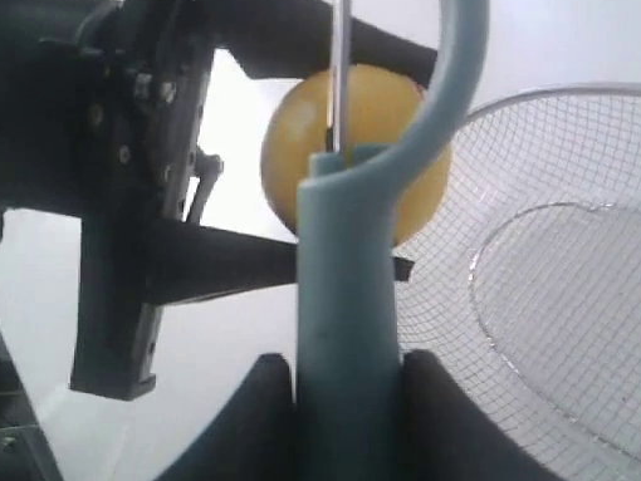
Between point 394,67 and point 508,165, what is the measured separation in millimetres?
253

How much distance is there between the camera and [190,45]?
0.596 feet

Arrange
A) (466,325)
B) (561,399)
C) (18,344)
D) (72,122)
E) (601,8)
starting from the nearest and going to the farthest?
(72,122)
(561,399)
(466,325)
(601,8)
(18,344)

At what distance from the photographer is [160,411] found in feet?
1.651

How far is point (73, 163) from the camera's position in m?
0.164

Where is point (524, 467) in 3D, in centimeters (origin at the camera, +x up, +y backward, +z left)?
(-2.8, -7.7, -2.5)

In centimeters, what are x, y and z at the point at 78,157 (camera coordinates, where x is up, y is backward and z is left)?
(2.2, -16.3, 6.3)

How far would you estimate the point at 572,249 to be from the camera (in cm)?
37.9

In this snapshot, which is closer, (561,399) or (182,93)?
(182,93)

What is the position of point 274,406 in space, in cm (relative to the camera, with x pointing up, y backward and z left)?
(-2.6, -9.8, 0.7)

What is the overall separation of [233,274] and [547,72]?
0.358 metres

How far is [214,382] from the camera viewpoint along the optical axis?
1.603ft

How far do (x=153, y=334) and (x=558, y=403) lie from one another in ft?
0.800

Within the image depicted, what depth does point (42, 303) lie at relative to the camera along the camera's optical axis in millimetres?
673

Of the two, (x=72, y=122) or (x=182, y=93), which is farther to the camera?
(x=182, y=93)

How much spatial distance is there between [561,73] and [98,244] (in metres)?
0.384

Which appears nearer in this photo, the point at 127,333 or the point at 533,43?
the point at 127,333

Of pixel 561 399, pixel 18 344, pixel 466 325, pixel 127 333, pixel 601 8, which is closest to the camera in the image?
pixel 127 333

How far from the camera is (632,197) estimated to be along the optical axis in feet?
1.214

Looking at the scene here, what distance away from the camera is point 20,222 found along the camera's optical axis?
31.24 inches

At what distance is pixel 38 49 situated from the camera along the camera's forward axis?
0.156 m

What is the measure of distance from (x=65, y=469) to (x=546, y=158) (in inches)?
17.71

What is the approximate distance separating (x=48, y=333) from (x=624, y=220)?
0.542 metres
